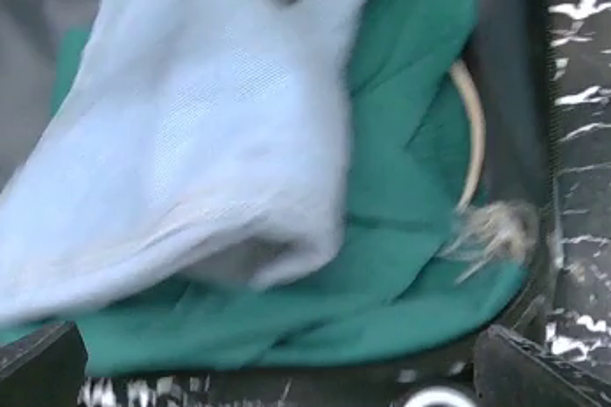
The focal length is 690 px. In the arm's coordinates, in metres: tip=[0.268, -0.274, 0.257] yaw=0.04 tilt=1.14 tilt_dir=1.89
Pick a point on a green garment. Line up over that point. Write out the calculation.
Green garment: pixel (384, 302)
Spot straight below the gripper: (452, 367)
Offset right in the picture ≈ -0.025 m
Offset up in the picture ≈ 0.026 m
Picture right, in the arm's axes = (cos(yaw), sin(yaw)) = (cos(0.04), sin(0.04)) = (0.999, 0.040)
Picture up, in the arm's axes = (-sin(yaw), cos(yaw)) = (-0.040, 0.999)
Move = offset right × picture right + offset up × picture up = -0.025 × (0.999, 0.040) + 0.026 × (-0.040, 0.999) = (-0.026, 0.025) m
Goal = tip + move = (0.268, -0.274) + (-0.026, 0.025) = (0.242, -0.249) m
Length of the move = √((-0.026)² + 0.025²) = 0.036 m
Lined up already (within 0.02 m)? 0.036 ≥ 0.02, so no
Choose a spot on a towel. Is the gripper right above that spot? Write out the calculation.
Towel: pixel (127, 198)
Spot straight below the gripper: (452, 367)
Offset right in the picture ≈ -0.118 m
Offset up in the picture ≈ 0.069 m
Picture right, in the arm's axes = (cos(yaw), sin(yaw)) = (cos(0.04), sin(0.04)) = (0.999, 0.040)
Picture up, in the arm's axes = (-sin(yaw), cos(yaw)) = (-0.040, 0.999)
Move = offset right × picture right + offset up × picture up = -0.118 × (0.999, 0.040) + 0.069 × (-0.040, 0.999) = (-0.121, 0.064) m
Goal = tip + move = (0.268, -0.274) + (-0.121, 0.064) = (0.147, -0.210) m
Length of the move = √((-0.121)² + 0.064²) = 0.137 m
Lined up (within 0.02 m)? 0.137 ≥ 0.02, so no
